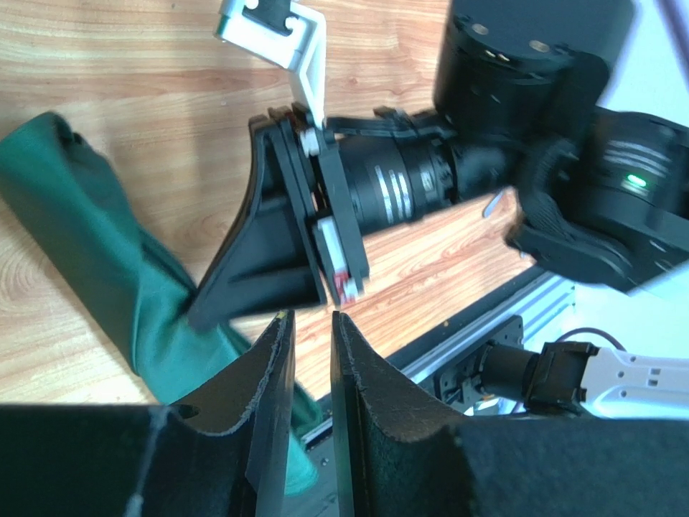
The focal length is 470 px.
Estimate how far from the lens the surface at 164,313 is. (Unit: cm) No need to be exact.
About 26 cm.
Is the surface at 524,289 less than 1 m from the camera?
Yes.
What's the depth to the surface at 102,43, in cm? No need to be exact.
About 26 cm.
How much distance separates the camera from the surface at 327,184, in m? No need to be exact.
About 0.22 m.
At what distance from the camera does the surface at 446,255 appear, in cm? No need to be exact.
About 53 cm.
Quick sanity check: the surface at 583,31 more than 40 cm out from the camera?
No.
